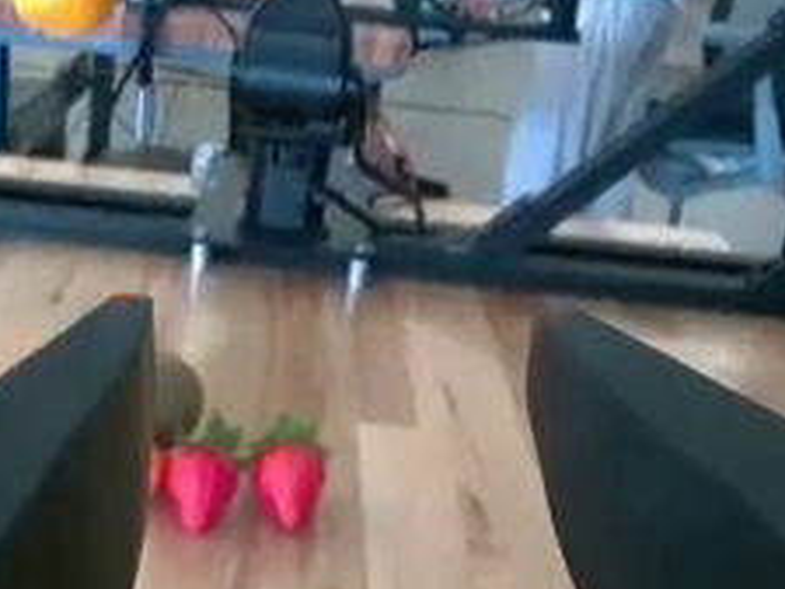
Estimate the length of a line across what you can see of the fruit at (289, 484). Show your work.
Real size ≈ 4.9 cm
Endpoints: (289, 419), (289, 531)
Size in the image = 531 − 419 = 112 px
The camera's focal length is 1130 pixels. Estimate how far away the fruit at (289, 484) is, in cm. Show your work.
Distance = focal length × real size ÷ size in the image = 1130 × 4.9 ÷ 112 = 49.4 cm
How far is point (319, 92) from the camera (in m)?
0.739
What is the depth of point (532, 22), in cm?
192.8
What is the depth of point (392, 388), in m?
0.635
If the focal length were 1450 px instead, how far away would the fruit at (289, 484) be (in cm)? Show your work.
Distance = focal length × real size ÷ size in the image = 1450 × 4.9 ÷ 112 = 63.4 cm
